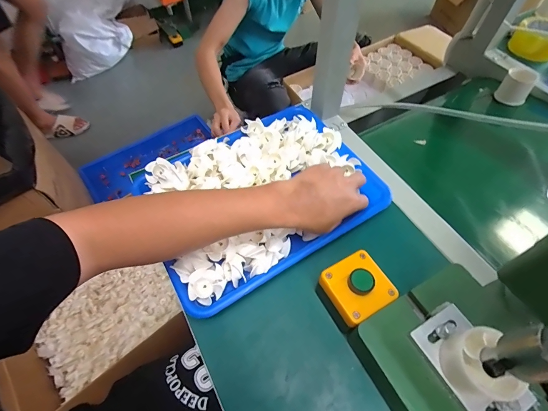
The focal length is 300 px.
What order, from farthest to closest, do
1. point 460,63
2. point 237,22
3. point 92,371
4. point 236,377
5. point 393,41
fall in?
point 393,41, point 237,22, point 92,371, point 460,63, point 236,377

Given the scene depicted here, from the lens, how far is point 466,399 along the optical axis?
0.931 ft

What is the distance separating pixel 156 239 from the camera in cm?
31.8

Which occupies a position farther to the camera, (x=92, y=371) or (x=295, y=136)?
(x=92, y=371)

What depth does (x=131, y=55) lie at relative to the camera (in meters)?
1.925

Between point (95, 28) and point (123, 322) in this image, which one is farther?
point (95, 28)

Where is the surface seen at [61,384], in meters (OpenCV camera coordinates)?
(-0.561, 0.472, 0.789)

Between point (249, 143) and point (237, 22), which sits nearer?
point (249, 143)

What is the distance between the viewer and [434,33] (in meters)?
1.249

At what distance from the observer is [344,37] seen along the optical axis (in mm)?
447

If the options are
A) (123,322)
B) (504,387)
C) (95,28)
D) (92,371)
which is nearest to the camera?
(504,387)

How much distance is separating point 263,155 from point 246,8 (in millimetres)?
812

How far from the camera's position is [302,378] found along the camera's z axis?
13.82 inches

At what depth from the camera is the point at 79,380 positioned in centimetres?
80.1

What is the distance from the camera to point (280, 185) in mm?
351

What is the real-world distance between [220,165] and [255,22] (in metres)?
0.890

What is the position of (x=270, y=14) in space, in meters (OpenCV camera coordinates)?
(-0.011, -0.700, 1.093)

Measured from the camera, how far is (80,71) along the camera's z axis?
1723mm

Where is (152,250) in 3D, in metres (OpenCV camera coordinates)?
(-0.131, 0.048, 0.322)

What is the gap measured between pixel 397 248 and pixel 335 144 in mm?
191

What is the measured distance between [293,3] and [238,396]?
1.266m

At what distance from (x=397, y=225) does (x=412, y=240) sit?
0.029 m

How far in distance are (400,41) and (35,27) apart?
174.1 centimetres
